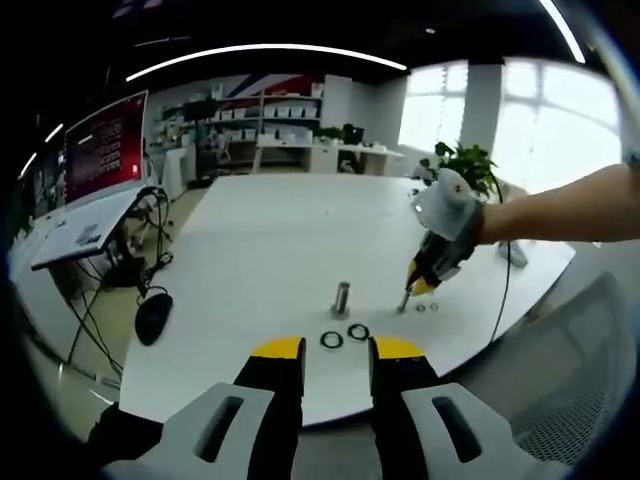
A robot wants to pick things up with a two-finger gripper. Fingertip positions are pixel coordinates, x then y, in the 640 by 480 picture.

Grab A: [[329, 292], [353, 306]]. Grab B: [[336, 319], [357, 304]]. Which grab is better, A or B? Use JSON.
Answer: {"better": "A", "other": "misses"}

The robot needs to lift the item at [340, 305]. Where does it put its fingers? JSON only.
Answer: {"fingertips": [[331, 297], [352, 299]]}

